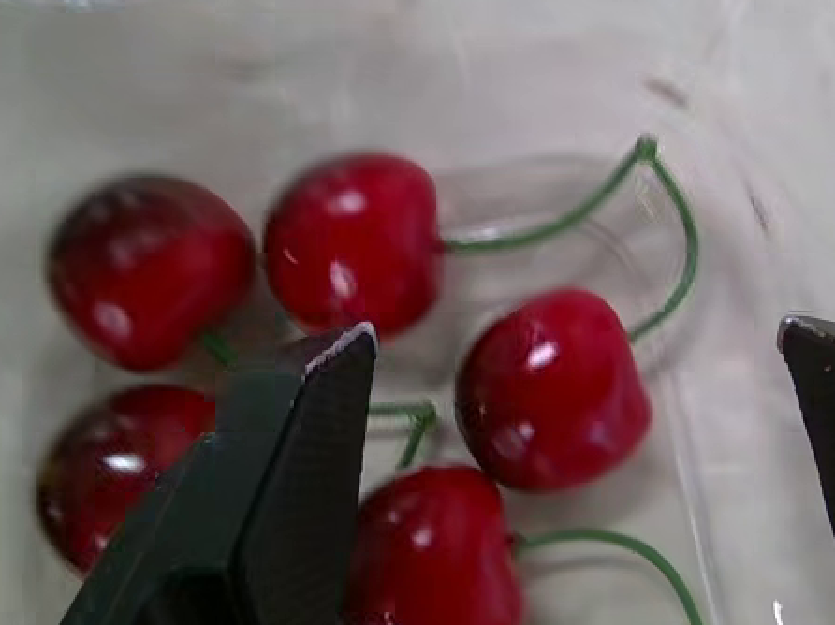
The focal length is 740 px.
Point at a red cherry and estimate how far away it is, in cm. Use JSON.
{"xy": [150, 259], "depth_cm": 11.5}
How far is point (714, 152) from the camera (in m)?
0.14
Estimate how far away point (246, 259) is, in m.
0.13
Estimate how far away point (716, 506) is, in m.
0.13
